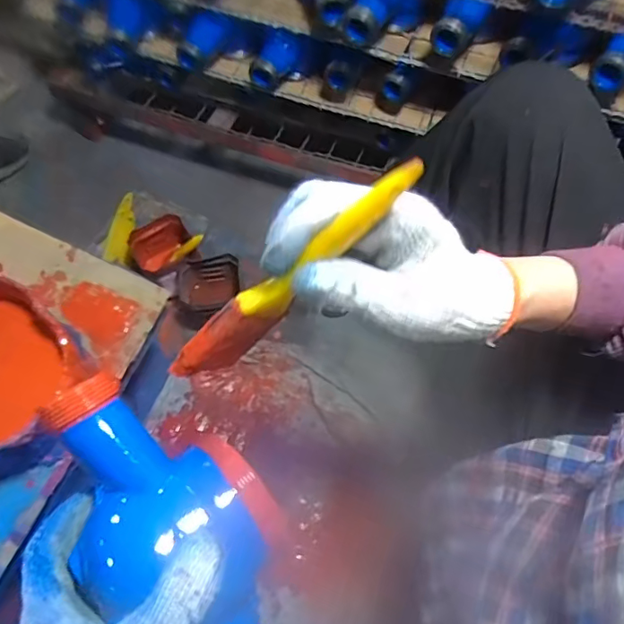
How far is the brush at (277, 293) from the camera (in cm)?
26.7
